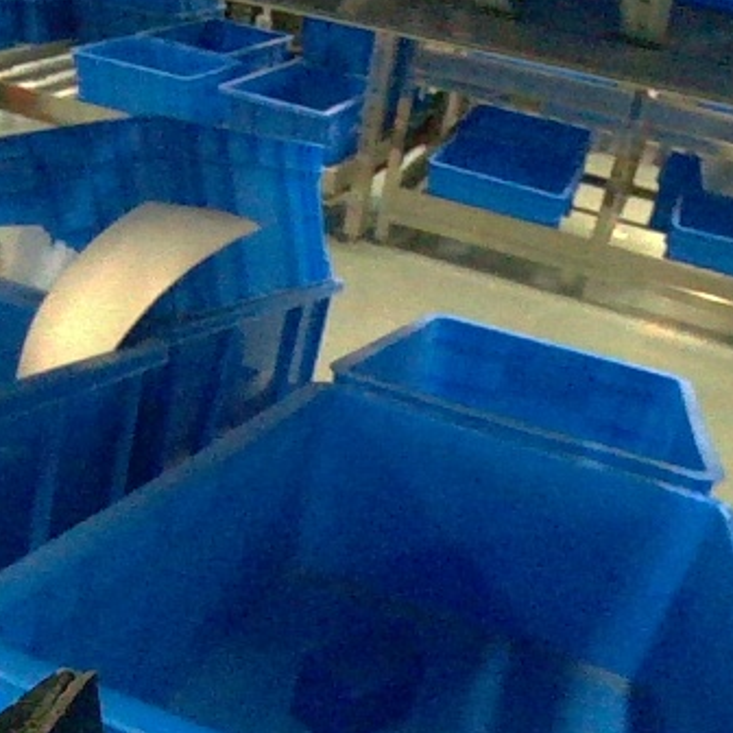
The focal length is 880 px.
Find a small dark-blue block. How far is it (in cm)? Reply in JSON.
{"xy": [354, 692], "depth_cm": 50.9}
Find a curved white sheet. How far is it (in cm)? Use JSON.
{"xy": [123, 284], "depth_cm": 63.4}
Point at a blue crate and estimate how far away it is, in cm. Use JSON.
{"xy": [395, 657], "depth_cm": 54.4}
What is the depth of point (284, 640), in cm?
62.0
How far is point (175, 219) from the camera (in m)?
0.668
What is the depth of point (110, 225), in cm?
67.9
